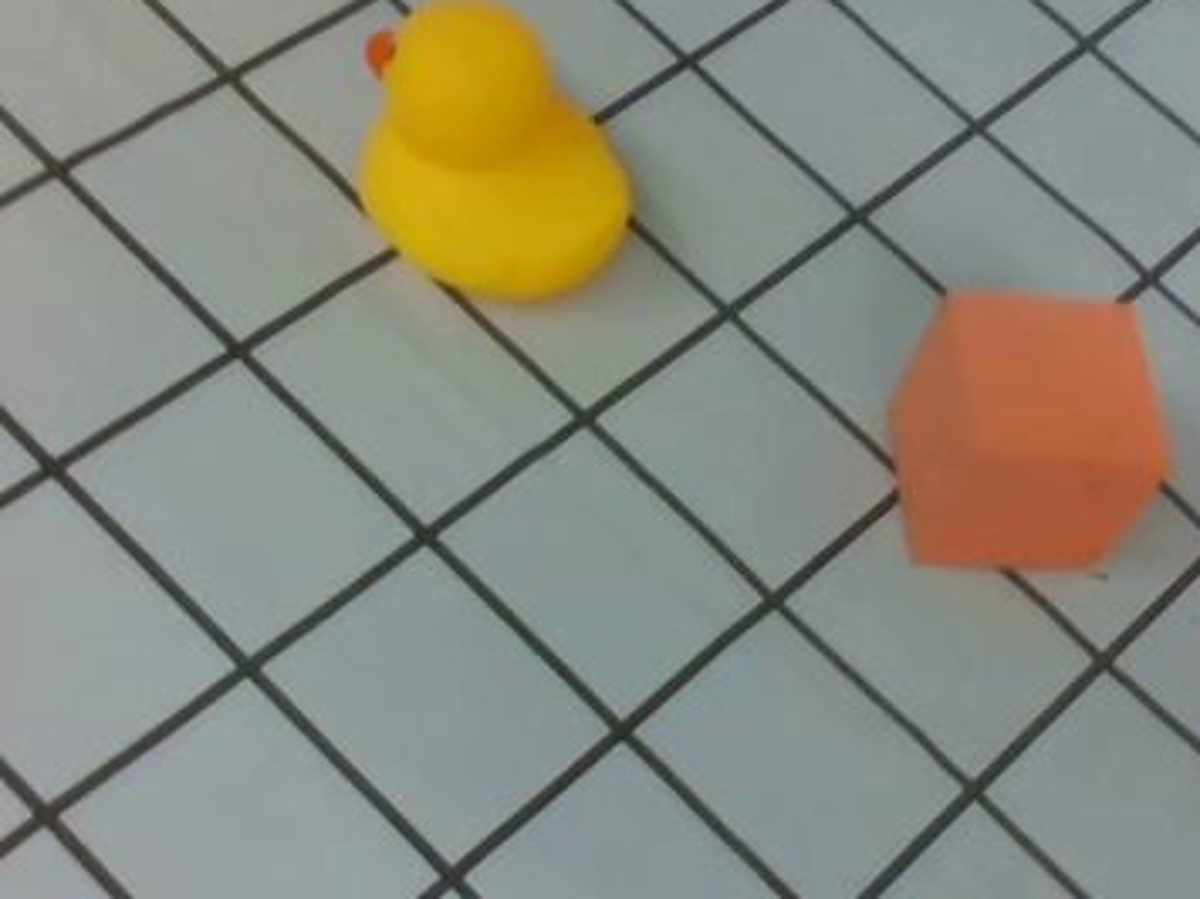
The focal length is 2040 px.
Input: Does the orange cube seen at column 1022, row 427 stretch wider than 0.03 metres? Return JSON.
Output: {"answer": true}
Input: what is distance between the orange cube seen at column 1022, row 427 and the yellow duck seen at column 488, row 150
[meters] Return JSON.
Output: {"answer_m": 0.11}
